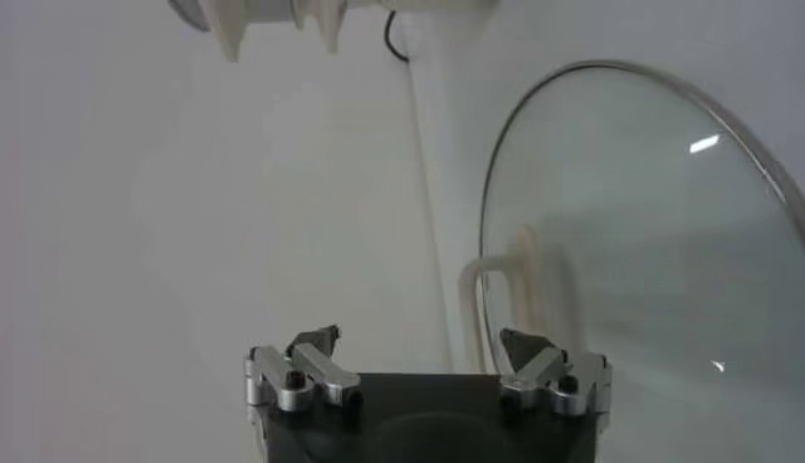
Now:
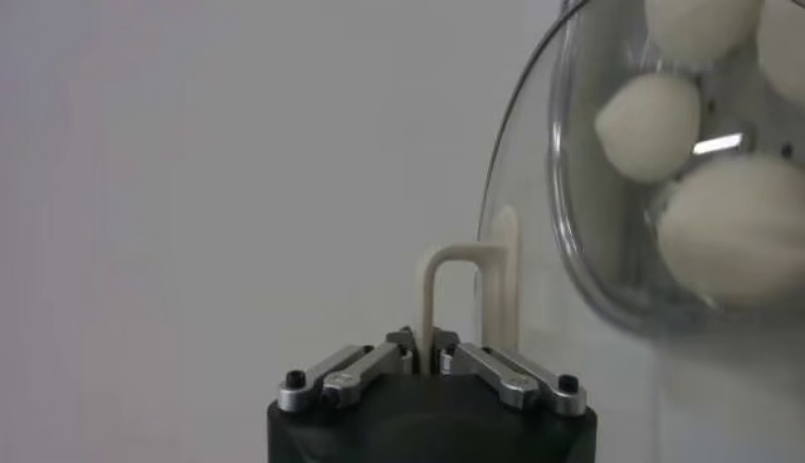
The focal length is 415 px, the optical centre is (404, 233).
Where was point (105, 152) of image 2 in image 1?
out of view
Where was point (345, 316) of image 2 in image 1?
[114, 215]
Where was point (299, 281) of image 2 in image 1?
[59, 188]
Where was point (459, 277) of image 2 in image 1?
[228, 158]
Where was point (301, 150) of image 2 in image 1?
[40, 56]
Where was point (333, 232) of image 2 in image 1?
[91, 134]
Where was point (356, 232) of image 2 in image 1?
[116, 131]
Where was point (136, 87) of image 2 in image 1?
out of view
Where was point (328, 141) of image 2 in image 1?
[72, 46]
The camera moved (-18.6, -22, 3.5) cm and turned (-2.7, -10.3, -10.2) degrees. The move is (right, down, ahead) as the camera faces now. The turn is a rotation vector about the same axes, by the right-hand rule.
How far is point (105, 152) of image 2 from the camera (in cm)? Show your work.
Same point in image 1: out of view, so can't triangulate
Depth: about 57.8 cm
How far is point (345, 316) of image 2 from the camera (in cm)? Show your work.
Same point in image 1: (114, 215)
Lens distortion: small
With the camera's turn undone = (114, 215) rotated by (2.7, 10.3, 10.2) degrees = (220, 158)
Shift in y = 158 - 316 = -158 px
Pixels from centre = 158 - 233 = -75 px
Depth = (focal length * move down - pixels from centre * move ahead) / shift = (415 * (-22) - (-75) * 3.5) / (-158) = (-9130 - (-262.5)) / (-158) = -8867.5 / (-158) = 56.1 cm
